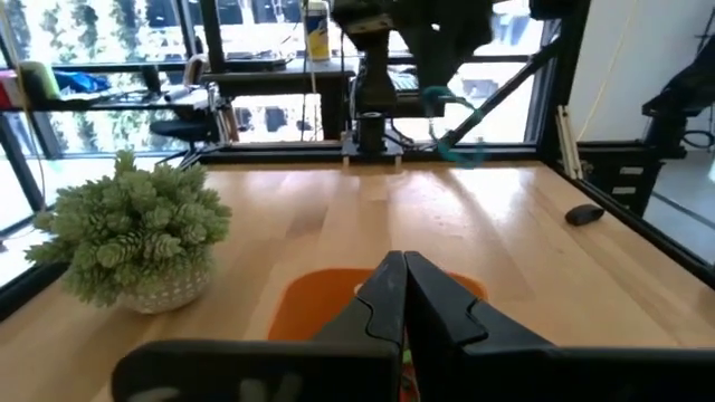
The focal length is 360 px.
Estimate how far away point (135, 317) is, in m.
0.347
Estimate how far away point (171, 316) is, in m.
0.348
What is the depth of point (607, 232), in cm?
47.6
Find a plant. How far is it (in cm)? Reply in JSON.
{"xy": [135, 223], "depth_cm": 30.1}
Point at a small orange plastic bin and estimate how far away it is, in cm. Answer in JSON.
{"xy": [318, 294], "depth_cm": 27.5}
